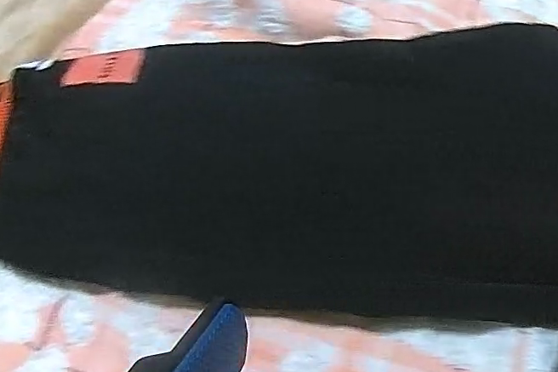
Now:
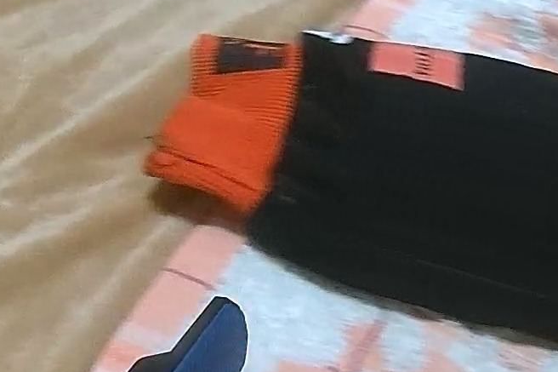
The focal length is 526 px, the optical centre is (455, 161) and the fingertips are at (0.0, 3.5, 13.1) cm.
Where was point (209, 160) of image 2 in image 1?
out of view
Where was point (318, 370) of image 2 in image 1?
[18, 347]
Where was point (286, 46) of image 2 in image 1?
[3, 83]
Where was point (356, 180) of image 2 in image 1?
[42, 183]
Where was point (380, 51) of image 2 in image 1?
[75, 66]
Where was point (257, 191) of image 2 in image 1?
out of view
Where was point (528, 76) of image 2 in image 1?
[208, 52]
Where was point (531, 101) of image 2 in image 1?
[202, 75]
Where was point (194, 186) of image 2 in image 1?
out of view
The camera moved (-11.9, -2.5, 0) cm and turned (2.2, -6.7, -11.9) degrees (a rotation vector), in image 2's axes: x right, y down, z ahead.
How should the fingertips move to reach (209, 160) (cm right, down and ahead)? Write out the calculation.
Match in image 1: out of view, so can't triangulate
Estimated depth ≈ 17.6 cm
Right of the camera ≈ -8.9 cm
Down from the camera ≈ 0.0 cm
From the fingertips = (right, down, depth) - fingertips = (-8.9, 0.0, 17.6) - (0.0, 3.5, 13.1) = (-8.9, -3.5, 4.5) cm
Between the fingers? no
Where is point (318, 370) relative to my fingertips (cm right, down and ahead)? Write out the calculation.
Match in image 1: (18, 347)
Lens distortion: too large to triangulate
Estimated depth ≈ 15.7 cm
Right of the camera ≈ -4.4 cm
Down from the camera ≈ 6.8 cm
From the fingertips = (right, down, depth) - fingertips = (-4.4, 6.8, 15.7) - (0.0, 3.5, 13.1) = (-4.4, 3.3, 2.6) cm
Between the fingers? no
